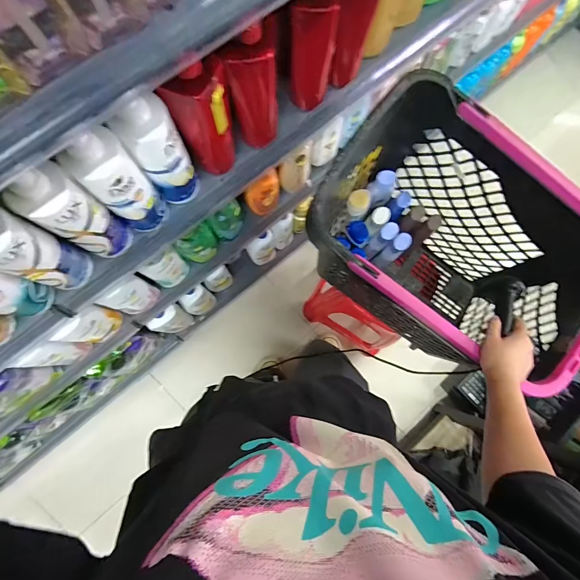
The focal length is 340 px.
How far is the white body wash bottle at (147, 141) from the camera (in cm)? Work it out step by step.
Opposite edges: (126, 102), (197, 193)
True size ~ 17.8 cm
Size in pixels = sqrt((197 - 126)**2 + (193 - 102)**2) = 115 px
Distance = focal length * true size / size in pixels = 340 * 17.8 / 115 = 52.6 cm
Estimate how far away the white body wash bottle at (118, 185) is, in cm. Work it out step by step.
Opposite edges: (75, 139), (160, 225)
True size ~ 18.5 cm
Size in pixels = sqrt((160 - 75)**2 + (225 - 139)**2) = 121 px
Distance = focal length * true size / size in pixels = 340 * 18.5 / 121 = 52.0 cm
